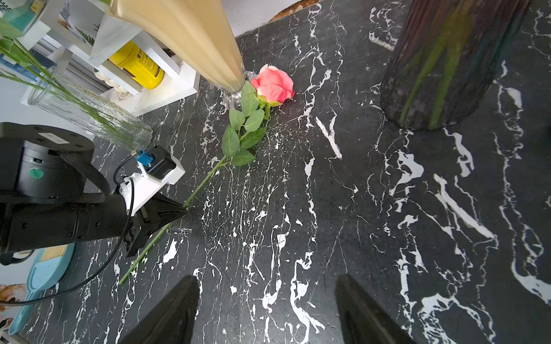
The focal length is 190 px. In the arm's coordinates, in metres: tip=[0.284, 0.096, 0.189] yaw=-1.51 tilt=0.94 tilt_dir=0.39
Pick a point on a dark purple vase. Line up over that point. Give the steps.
Dark purple vase: at (441, 68)
Going straight down, the gripper lands at: (329, 272)
Gap right in the image ≈ 0.132 m
Gap up in the image ≈ 0.162 m
Image right, in the arm's axes = (cos(yaw), sin(yaw)) = (cos(-1.51), sin(-1.51)) = (0.061, -0.998)
Image up, in the arm's axes = (-sin(yaw), cos(yaw)) = (0.998, 0.061)
Move = gap right × image right + gap up × image up = 0.132 × (0.061, -0.998) + 0.162 × (0.998, 0.061) = (0.170, -0.122) m
Target = tip + move = (0.284, 0.096) + (0.170, -0.122) = (0.454, -0.026) m
Length of the move = √(0.170² + (-0.122)²) = 0.209 m
Lined up to begin with (within 0.02 m)? 0.209 ≥ 0.02, so no
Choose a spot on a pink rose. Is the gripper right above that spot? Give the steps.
Pink rose: at (274, 83)
Going straight down, the gripper lands at: (329, 272)
Gap right in the image ≈ -0.051 m
Gap up in the image ≈ 0.271 m
Image right, in the arm's axes = (cos(yaw), sin(yaw)) = (cos(-1.51), sin(-1.51)) = (0.061, -0.998)
Image up, in the arm's axes = (-sin(yaw), cos(yaw)) = (0.998, 0.061)
Move = gap right × image right + gap up × image up = -0.051 × (0.061, -0.998) + 0.271 × (0.998, 0.061) = (0.267, 0.067) m
Target = tip + move = (0.284, 0.096) + (0.267, 0.067) = (0.551, 0.163) m
Length of the move = √(0.267² + 0.067²) = 0.275 m
Lined up (within 0.02 m)? 0.275 ≥ 0.02, so no
